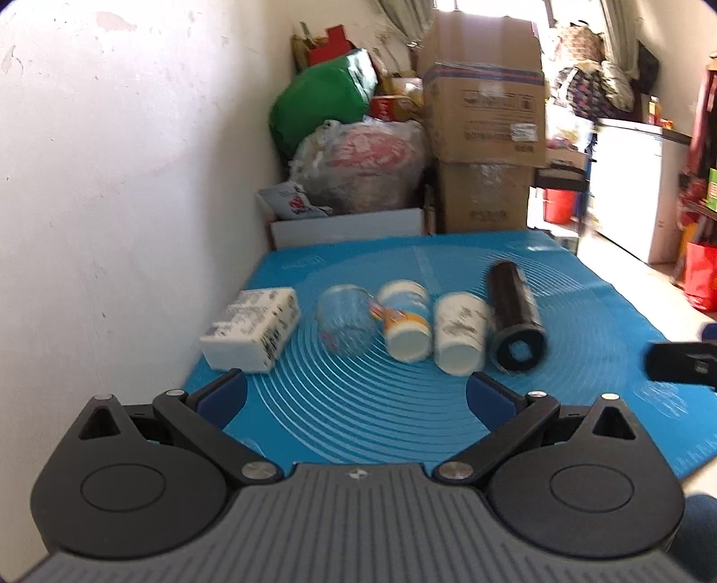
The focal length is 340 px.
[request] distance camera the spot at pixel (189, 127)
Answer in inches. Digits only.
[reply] 17.1
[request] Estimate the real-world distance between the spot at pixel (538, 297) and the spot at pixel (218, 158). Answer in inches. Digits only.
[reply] 24.0
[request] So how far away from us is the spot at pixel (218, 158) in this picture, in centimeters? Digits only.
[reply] 54.8
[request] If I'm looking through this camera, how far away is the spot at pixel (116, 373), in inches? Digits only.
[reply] 10.7
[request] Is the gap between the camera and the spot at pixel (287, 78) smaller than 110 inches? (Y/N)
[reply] Y.
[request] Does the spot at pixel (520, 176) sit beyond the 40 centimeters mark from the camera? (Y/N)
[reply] Y.
